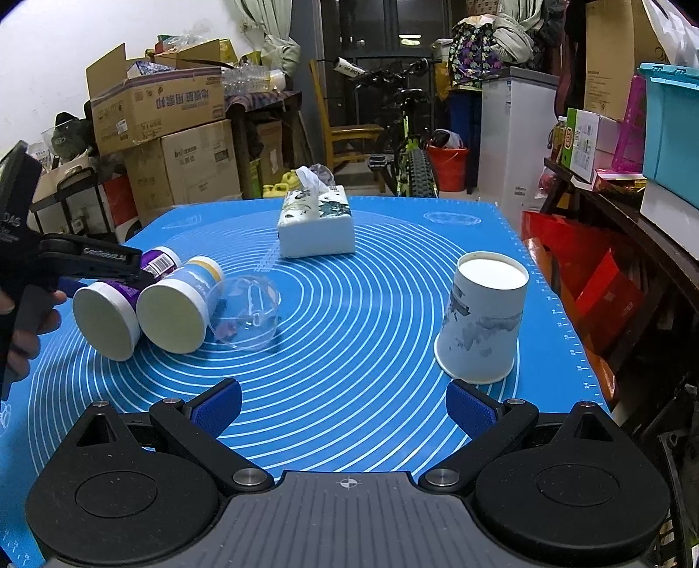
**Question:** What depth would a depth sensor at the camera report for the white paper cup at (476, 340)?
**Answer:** 8.1 inches

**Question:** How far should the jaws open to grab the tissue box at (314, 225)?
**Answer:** 3.4 inches

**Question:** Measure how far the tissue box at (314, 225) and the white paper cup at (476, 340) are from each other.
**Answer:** 9.2 inches

